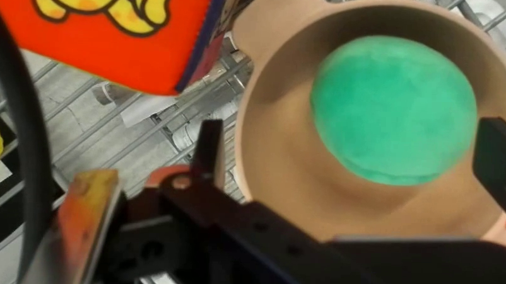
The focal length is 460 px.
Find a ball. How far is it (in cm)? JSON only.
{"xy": [392, 97], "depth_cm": 17.5}
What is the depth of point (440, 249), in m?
0.095
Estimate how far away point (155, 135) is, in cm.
98.4
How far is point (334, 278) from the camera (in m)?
0.076
